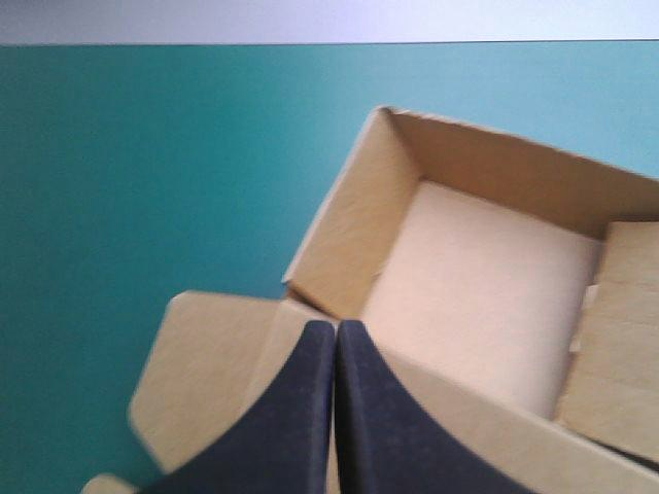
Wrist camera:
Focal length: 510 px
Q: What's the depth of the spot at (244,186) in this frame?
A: It's 54.7 cm away.
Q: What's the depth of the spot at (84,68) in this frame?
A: It's 66.8 cm away.
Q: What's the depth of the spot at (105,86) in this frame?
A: It's 64.7 cm away.
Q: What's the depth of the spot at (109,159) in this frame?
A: It's 59.5 cm away.
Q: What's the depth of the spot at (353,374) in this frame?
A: It's 9.2 cm away.
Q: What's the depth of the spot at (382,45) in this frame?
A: It's 59.8 cm away.
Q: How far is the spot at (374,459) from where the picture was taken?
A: It's 6.7 cm away.
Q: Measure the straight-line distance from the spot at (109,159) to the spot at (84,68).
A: Close to 15.9 cm.
